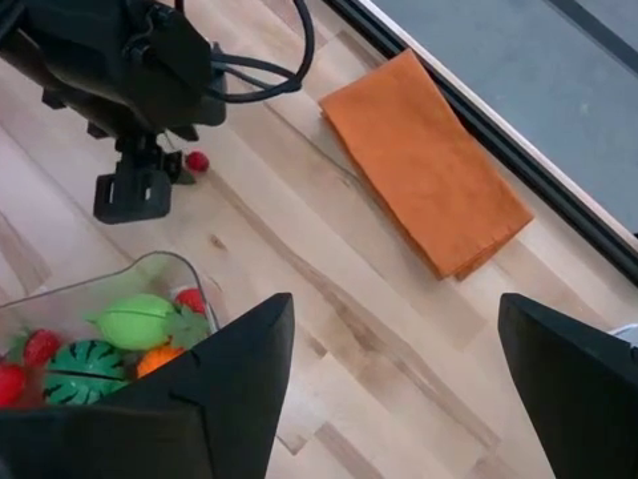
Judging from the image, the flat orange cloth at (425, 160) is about 23.1cm long.
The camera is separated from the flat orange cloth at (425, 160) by 46.0cm.
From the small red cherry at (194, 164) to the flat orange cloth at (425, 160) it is 24.0cm.
